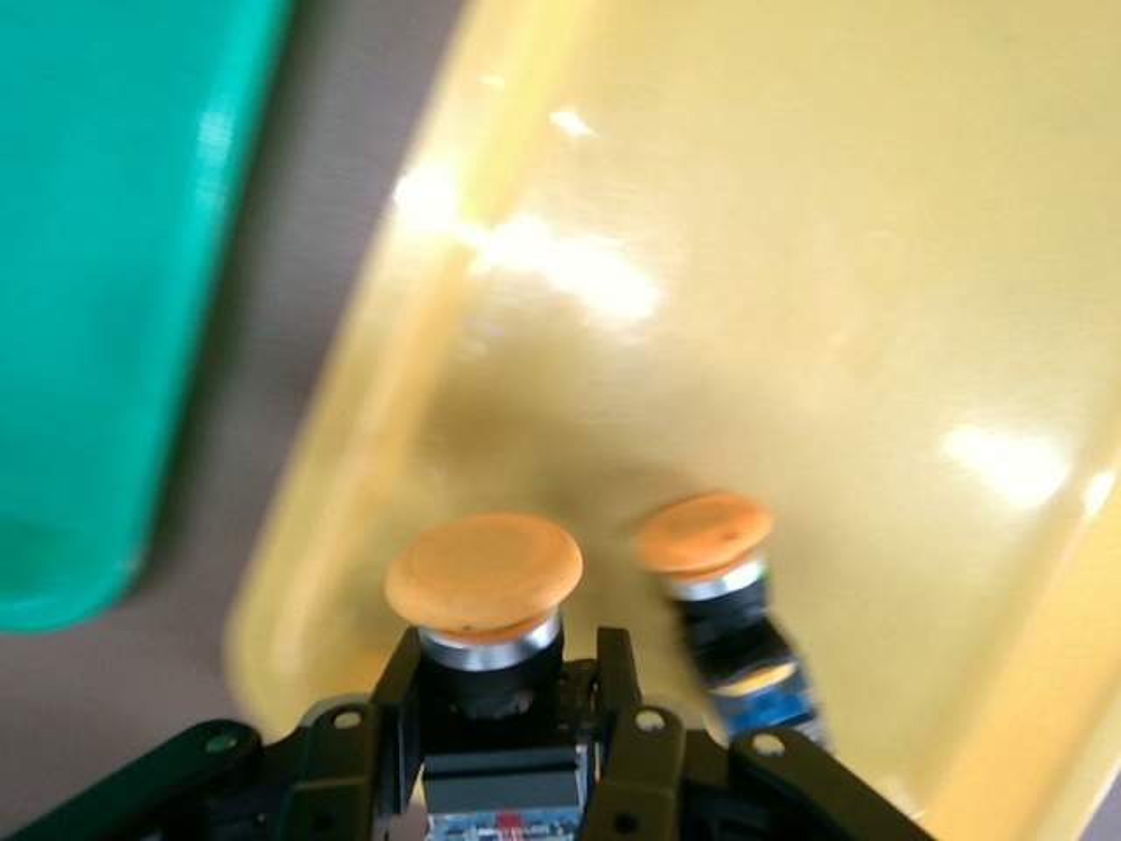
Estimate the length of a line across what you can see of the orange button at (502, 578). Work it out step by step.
Actual size ≈ 3.9 cm
Endpoints: (387, 578), (578, 578)
Size in pixels = 578 - 387 = 191 px
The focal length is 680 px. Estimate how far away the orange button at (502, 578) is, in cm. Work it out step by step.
Depth = focal length · actual size / size in pixels = 680 · 3.9 / 191 = 13.9 cm
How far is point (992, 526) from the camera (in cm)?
22.5
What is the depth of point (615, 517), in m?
0.214
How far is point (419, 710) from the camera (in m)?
0.139
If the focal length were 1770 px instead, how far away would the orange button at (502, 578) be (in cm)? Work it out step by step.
Depth = focal length · actual size / size in pixels = 1770 · 3.9 / 191 = 36.1 cm
